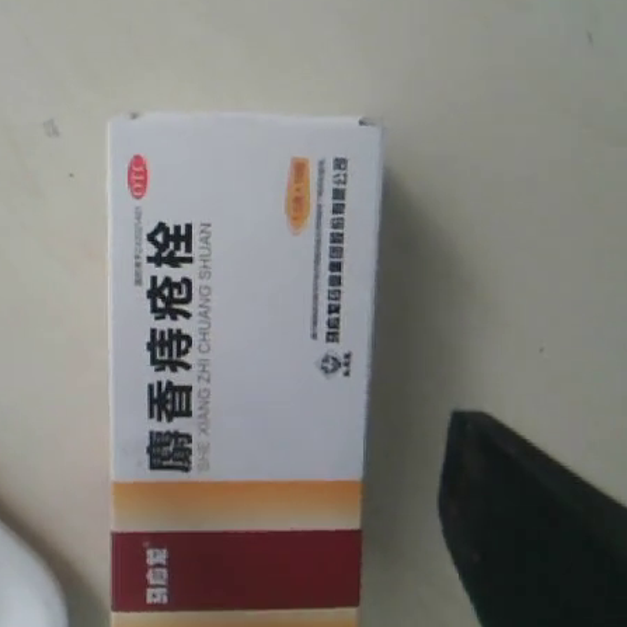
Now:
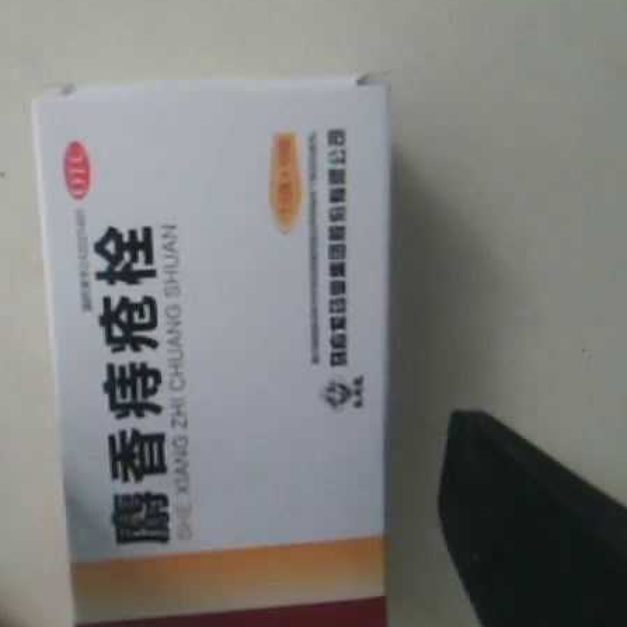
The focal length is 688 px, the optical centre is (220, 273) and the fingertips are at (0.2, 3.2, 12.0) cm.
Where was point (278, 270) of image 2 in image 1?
[289, 263]
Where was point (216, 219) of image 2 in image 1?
[243, 221]
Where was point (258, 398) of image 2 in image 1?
[267, 363]
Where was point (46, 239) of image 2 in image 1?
[111, 228]
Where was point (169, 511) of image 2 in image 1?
[191, 447]
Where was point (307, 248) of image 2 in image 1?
[313, 248]
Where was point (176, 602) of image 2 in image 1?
[192, 520]
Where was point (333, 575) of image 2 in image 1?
[320, 509]
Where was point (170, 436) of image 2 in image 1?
[196, 388]
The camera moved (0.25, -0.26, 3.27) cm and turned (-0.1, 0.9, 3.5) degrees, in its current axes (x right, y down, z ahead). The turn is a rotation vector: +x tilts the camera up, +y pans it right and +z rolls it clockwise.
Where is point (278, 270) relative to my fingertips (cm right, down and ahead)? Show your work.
Same point in image 1: (289, 263)
Lens distortion: small
With the camera's turn undone = (289, 263) rotated by (0.1, -0.9, -3.5) degrees = (277, 258)
Disparity in y = 258 − 270 = -12 px
Pixels from centre = 258 − 273 = -15 px
Depth = (focal length × move down − pixels from centre × move ahead) ÷ disparity = (688 × (-0.26) − (-15) × 3.27) ÷ (-12) = (-178.88 − (-49.05)) ÷ (-12) = -129.83 ÷ (-12) = 10.8 cm
Right of the camera = (x − centre x) × depth ÷ focal length = (278 − 220) × 10.8 ÷ 688 = 0.9 cm
Down from the camera = (y − centre y) × depth ÷ focal length = (270 − 273) × 10.8 ÷ 688 = 0.0 cm
From the fingertips = (right, down, depth) − fingertips = (0.9, 0.0, 10.8) − (0.2, 3.2, 12.0) = (0.7, -3.2, -1.2) cm
Between the fingers? no
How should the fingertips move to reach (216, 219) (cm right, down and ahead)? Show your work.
Same point in image 1: (243, 221)
Lens distortion: small
With the camera's turn undone = (243, 221) rotated by (0.1, -0.9, -3.5) degrees = (229, 219)
Disparity in x = 229 − 216 = 13 px
Pixels from centre = 229 − 220 = 9 px
Depth = (focal length × move right − pixels from centre × move ahead) ÷ disparity = (688 × 0.25 − 9 × 3.27) ÷ 13 = (172 − 29.43) ÷ 13 = 142.57 ÷ 13 = 11.0 cm
Right of the camera = (x − centre x) × depth ÷ focal length = (216 − 220) × 11.0 ÷ 688 = -0.1 cm
Down from the camera = (y − centre y) × depth ÷ focal length = (219 − 273) × 11.0 ÷ 688 = -0.9 cm
From the fingertips = (right, down, depth) − fingertips = (-0.1, -0.9, 11.0) − (0.2, 3.2, 12.0) = (-0.3, -4.1, -1.0) cm
Between the fingers? no
